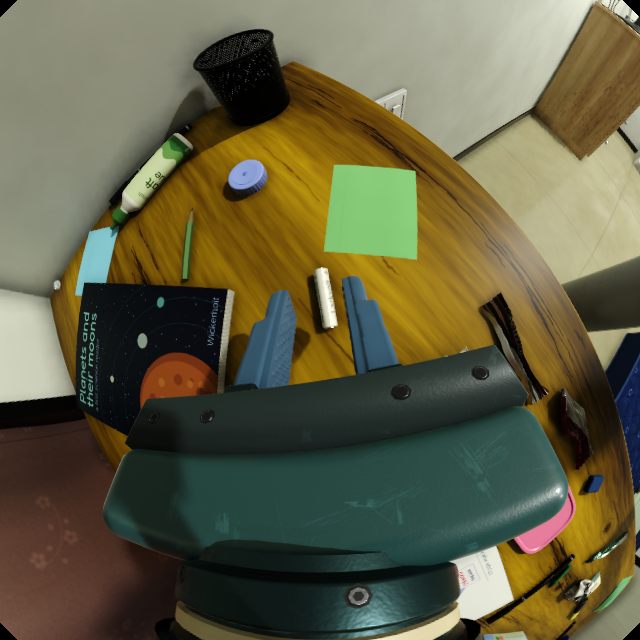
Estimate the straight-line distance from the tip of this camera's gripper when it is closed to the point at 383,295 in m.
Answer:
0.062

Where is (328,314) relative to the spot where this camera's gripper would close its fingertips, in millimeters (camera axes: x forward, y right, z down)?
(33, 7, 9)

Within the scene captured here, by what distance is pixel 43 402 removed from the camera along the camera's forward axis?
17.5cm

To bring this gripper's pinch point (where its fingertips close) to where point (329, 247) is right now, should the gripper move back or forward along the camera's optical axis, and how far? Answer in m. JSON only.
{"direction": "forward", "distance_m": 0.048}

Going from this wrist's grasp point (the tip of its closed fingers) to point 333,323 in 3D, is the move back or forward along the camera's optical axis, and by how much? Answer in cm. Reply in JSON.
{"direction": "forward", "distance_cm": 3.3}

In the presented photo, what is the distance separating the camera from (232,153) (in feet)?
0.739

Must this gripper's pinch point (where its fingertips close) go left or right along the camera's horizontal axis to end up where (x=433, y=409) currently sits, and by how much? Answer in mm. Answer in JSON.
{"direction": "right", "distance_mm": 26}

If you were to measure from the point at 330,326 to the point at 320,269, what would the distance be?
0.042 metres

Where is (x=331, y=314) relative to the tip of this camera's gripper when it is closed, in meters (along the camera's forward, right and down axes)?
(0.034, 0.009, 0.009)

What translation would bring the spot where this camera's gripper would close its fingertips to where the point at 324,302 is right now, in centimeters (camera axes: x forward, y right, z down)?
(3.4, 0.4, 0.0)

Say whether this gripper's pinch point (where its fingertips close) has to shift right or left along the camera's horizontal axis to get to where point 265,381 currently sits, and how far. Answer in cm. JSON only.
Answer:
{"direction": "left", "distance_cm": 1.8}

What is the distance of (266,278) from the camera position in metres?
0.206

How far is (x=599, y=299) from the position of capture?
0.276 meters

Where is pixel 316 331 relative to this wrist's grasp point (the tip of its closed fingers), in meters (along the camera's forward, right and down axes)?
(0.044, -0.002, 0.021)

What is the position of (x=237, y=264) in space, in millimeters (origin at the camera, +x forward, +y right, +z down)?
(210, -69, -46)

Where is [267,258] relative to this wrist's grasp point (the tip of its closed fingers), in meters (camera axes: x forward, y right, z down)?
(0.055, -0.041, -0.037)

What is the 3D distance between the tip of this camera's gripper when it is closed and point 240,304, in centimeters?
8.3

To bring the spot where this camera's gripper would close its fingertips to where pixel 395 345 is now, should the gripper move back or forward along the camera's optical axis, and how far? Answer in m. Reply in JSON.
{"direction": "forward", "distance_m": 0.035}
